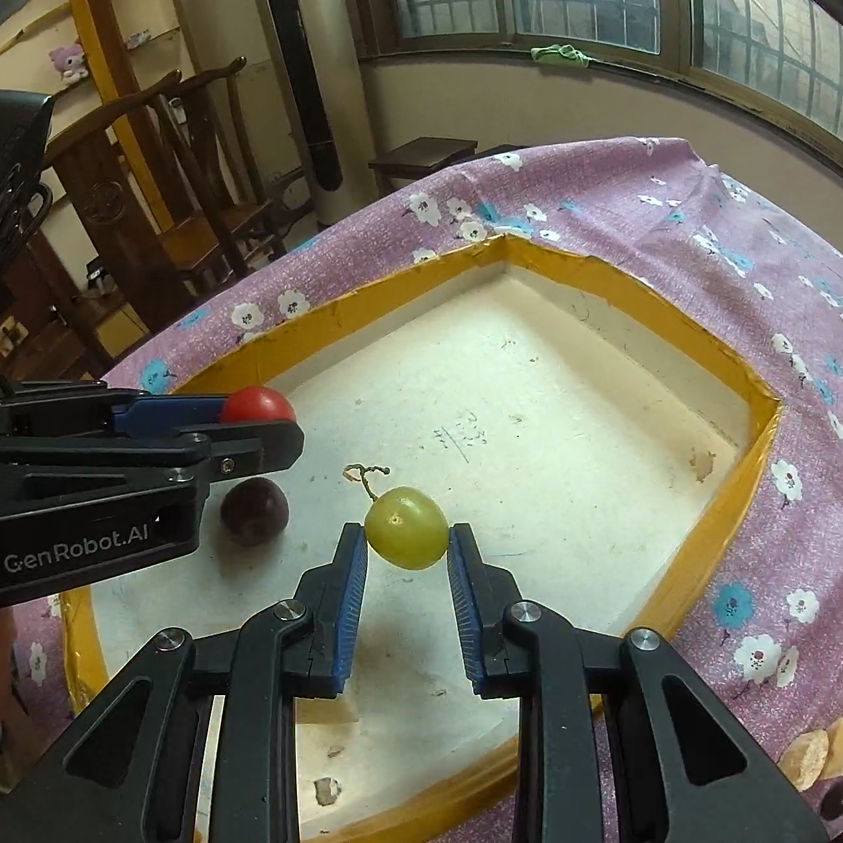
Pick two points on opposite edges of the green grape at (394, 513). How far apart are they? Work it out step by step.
Physical span ≈ 2.3 cm
Opposite edges: (363, 525), (433, 500)
Apparent span = √((433 − 363)² + (525 − 500)²) = 74 px
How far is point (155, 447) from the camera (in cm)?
8.5
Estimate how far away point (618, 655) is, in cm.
6.7
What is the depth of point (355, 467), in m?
0.175
